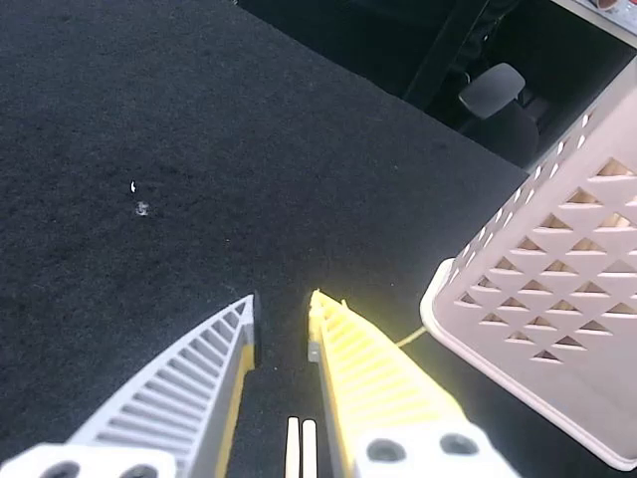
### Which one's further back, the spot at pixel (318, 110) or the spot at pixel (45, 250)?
the spot at pixel (318, 110)

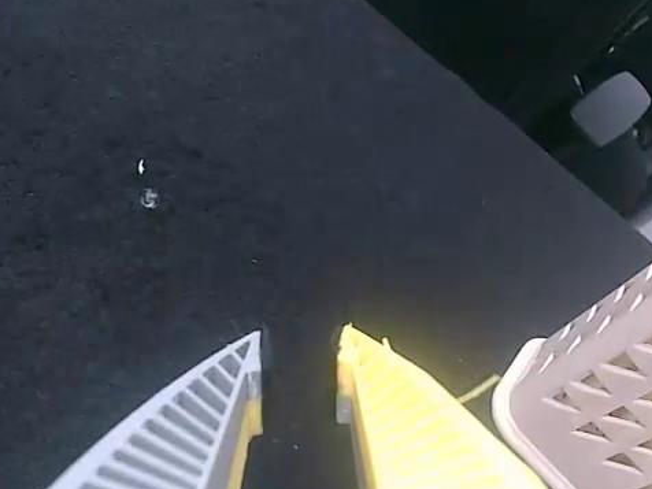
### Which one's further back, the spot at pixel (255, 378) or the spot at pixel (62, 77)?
the spot at pixel (62, 77)

